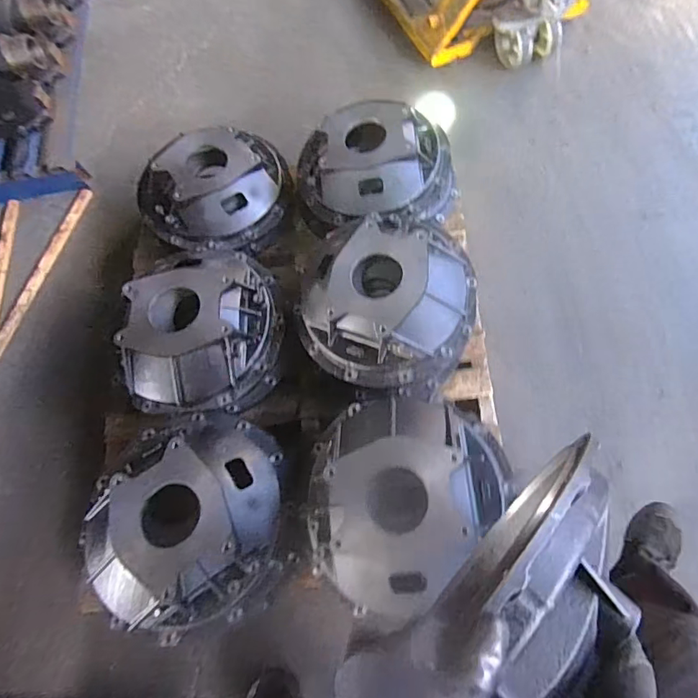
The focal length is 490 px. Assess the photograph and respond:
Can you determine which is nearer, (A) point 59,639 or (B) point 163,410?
(B) point 163,410

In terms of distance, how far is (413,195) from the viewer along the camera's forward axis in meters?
1.306

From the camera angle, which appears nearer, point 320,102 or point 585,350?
point 585,350

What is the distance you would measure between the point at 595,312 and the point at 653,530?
2.134ft

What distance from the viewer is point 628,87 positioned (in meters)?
1.703

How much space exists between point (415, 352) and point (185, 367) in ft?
1.698

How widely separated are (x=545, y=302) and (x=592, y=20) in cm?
135.5

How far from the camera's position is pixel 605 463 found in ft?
4.213

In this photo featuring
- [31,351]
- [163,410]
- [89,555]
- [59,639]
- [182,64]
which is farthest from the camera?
[182,64]

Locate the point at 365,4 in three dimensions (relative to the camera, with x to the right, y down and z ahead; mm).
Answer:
(72, -1485, 1991)

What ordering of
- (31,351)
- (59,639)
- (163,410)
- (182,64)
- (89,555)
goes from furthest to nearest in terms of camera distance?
1. (182,64)
2. (31,351)
3. (59,639)
4. (163,410)
5. (89,555)

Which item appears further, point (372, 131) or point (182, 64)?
point (182, 64)

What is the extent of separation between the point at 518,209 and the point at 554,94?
583mm

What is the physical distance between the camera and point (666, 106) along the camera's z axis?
1.661 m

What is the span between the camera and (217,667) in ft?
4.196

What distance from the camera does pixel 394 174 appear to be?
127.7 cm

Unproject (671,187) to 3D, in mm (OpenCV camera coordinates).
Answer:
(1094, -547, 1536)

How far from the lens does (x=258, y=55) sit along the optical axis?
6.349 ft

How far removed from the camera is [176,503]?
1.045m

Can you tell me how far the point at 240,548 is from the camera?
39.87 inches

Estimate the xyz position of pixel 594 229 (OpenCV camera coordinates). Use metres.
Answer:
(0.782, -0.380, 1.472)

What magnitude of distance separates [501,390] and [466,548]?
0.624m

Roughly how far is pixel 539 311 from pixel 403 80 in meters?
1.056
